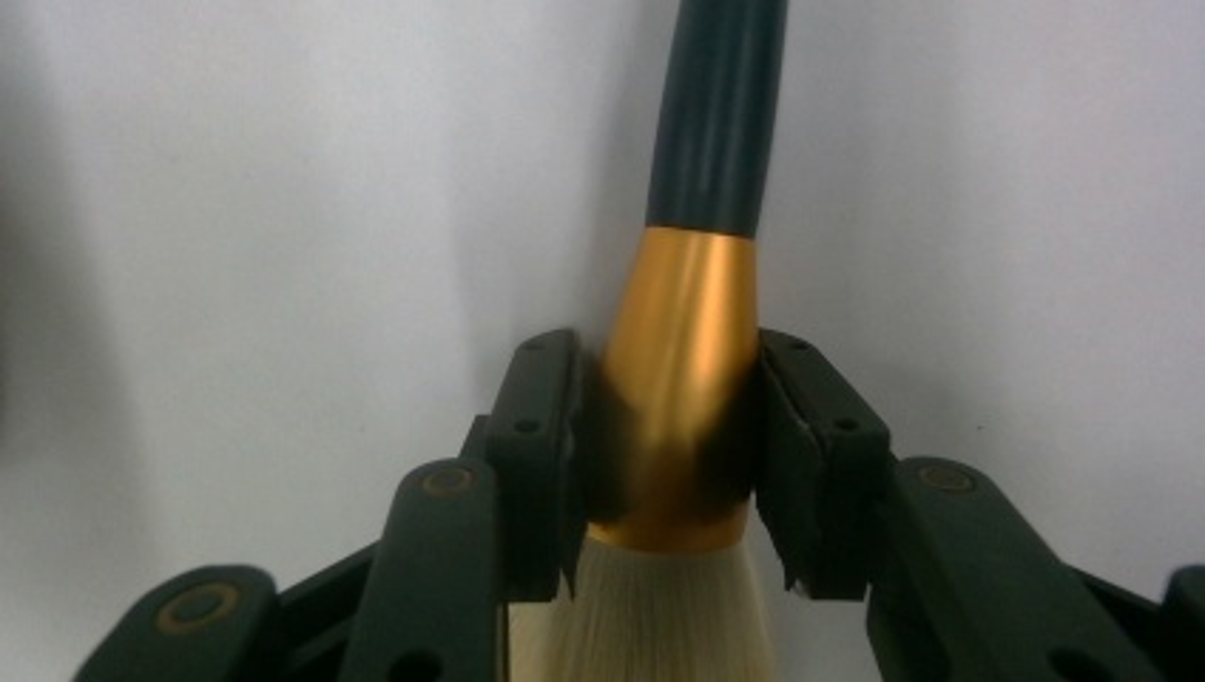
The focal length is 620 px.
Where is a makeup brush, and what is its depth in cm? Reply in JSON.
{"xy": [657, 618], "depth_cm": 7.3}
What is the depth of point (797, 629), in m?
0.115
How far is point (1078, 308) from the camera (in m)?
0.108
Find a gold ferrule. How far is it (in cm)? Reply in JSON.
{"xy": [666, 444], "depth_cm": 7.8}
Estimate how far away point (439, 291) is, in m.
0.104
